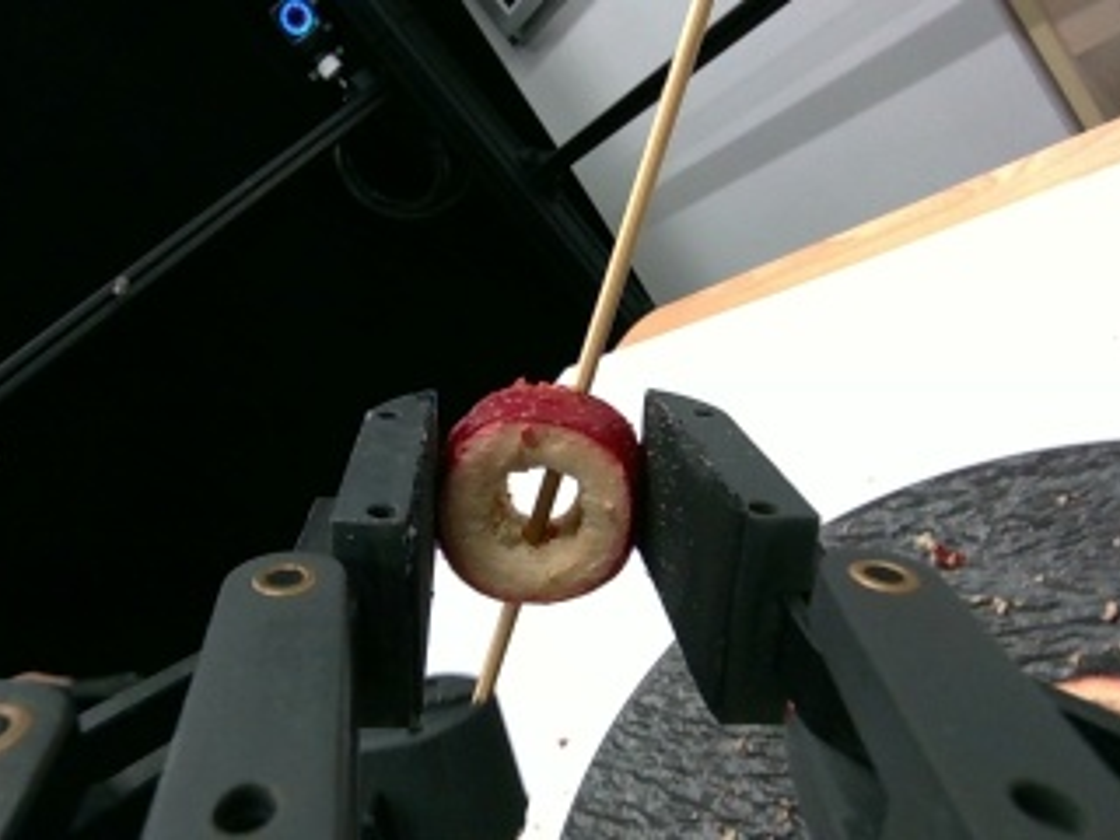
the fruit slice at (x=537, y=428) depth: 4 in.
